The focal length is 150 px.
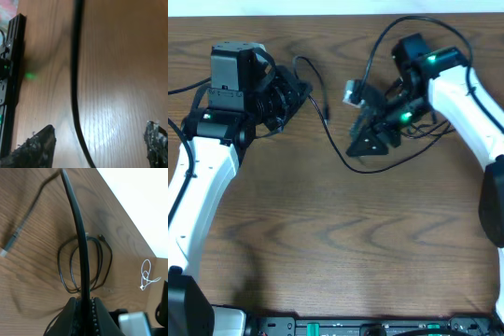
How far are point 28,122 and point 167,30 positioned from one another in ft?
1.09

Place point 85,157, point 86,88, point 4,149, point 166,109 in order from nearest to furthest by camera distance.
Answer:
point 166,109, point 85,157, point 86,88, point 4,149

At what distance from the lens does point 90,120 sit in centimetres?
25.8

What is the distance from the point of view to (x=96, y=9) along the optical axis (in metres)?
0.33

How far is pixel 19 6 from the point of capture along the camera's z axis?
0.57m

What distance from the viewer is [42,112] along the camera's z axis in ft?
1.09

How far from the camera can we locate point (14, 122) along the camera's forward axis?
15.05 inches

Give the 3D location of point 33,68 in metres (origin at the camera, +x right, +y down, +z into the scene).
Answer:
(-0.127, -0.039, 0.399)

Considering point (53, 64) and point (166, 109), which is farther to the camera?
point (53, 64)

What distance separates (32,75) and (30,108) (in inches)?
3.25

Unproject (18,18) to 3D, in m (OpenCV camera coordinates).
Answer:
(-0.206, -0.210, 0.494)

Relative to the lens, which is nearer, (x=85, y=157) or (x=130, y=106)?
(x=130, y=106)

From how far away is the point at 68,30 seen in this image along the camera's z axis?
36.4 cm

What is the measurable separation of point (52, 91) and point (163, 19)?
0.829 feet

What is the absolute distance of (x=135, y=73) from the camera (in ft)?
0.77

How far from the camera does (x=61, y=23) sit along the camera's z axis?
0.39m

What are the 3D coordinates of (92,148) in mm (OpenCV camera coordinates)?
(14, 103, 242)

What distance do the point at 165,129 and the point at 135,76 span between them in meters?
0.09

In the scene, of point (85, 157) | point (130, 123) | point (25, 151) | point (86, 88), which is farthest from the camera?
point (86, 88)

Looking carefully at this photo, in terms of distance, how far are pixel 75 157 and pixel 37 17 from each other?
408mm

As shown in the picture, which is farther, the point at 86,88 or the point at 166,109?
the point at 86,88

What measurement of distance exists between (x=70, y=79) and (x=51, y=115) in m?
0.09

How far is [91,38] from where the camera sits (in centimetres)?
31.3
